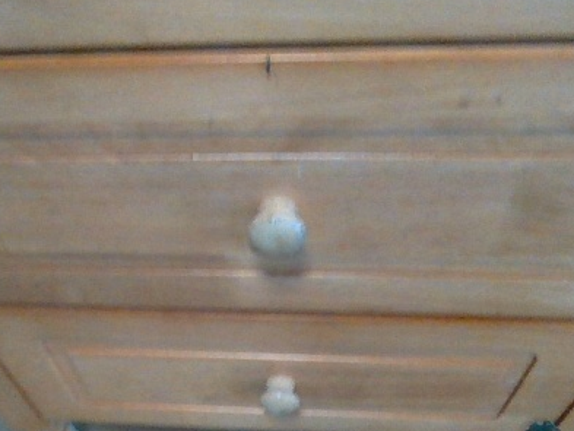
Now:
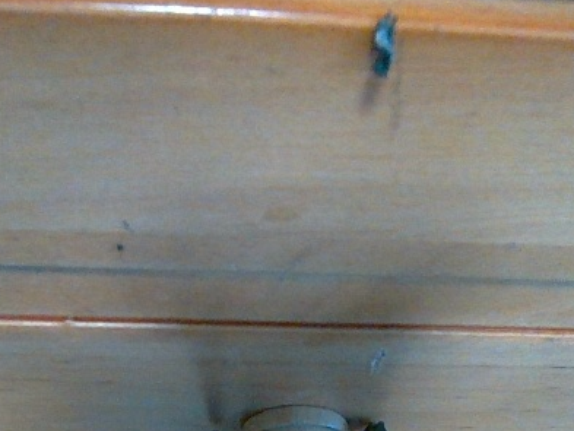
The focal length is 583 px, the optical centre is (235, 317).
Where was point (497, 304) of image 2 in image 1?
[319, 146]
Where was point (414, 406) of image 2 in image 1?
[311, 200]
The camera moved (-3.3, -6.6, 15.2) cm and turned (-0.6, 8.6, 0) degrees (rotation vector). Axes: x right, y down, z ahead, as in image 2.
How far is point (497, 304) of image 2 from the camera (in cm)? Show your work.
Match in image 1: (319, 146)
Lens distortion: small
With the camera's turn undone = (319, 146) rotated by (0.6, -8.6, 0) degrees = (231, 141)
Parallax in x = 231 - 497 = -266 px
Pixels from centre = 231 - 235 = -4 px
Depth = (focal length · move right - pixels from centre · move ahead) / parallax = (583 · (-3.3) - (-4) · 15.2) / (-266) = (-1923.9 - (-60.8)) / (-266) = -1863.1 / (-266) = 7.0 cm
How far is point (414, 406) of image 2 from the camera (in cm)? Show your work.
Match in image 1: (311, 200)
Lens distortion: small
With the camera's turn undone = (311, 200) rotated by (0.6, -8.6, 0) degrees = (223, 195)
Parallax in y = 195 - 406 = -211 px
Pixels from centre = 195 - 317 = -122 px
Depth = (focal length · move down - pixels from centre · move ahead) / parallax = (583 · (-6.6) - (-122) · 15.2) / (-211) = (-3847.8 - (-1854.4)) / (-211) = -1993.4 / (-211) = 9.4 cm
